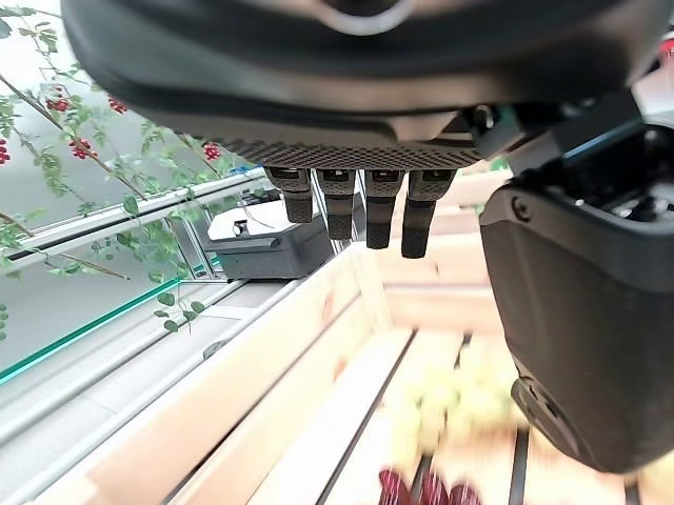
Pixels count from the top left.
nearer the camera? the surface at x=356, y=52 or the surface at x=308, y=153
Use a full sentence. For the surface at x=356, y=52 versus the surface at x=308, y=153, closer to the camera is the surface at x=356, y=52.
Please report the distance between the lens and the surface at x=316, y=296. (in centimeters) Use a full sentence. Looking through the camera, the surface at x=316, y=296 is about 37.3 cm away.
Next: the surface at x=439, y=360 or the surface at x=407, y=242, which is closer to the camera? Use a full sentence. Of the surface at x=439, y=360 and the surface at x=407, y=242, nearest the camera position is the surface at x=407, y=242.
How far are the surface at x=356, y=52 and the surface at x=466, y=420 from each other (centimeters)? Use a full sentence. Between the surface at x=356, y=52 and the surface at x=466, y=420, the distance is 30.1 cm.
